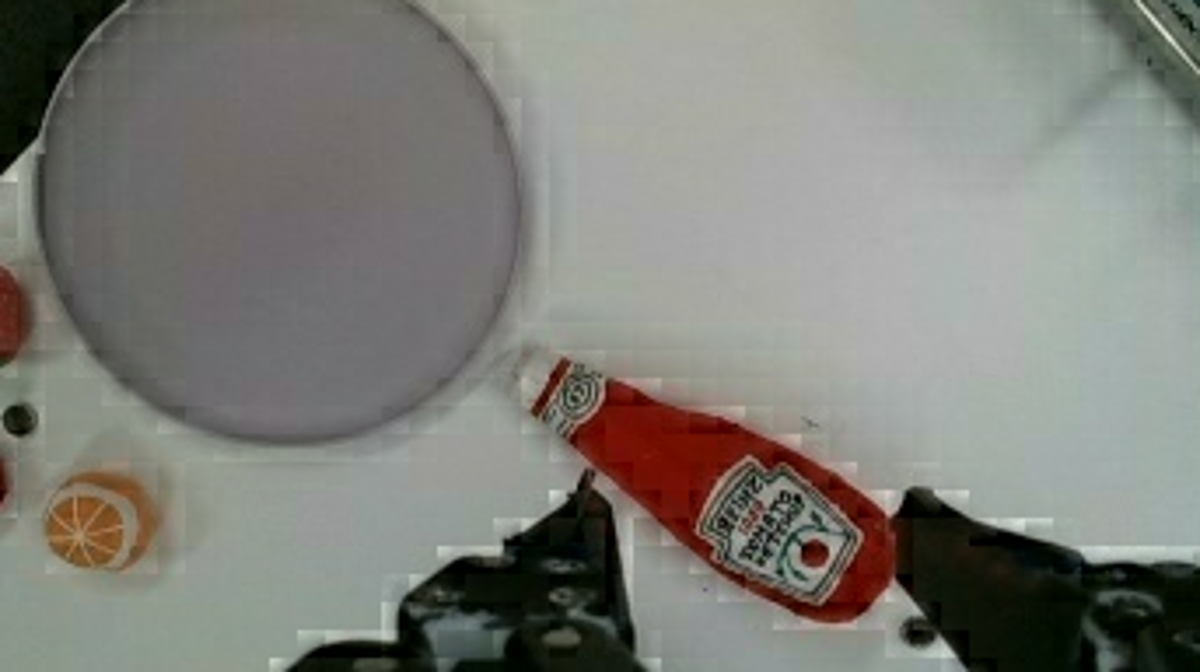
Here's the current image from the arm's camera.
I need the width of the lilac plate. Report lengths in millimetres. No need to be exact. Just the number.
245

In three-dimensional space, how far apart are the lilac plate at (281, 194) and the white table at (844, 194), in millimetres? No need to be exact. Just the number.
291

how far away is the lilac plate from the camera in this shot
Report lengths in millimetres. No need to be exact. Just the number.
546

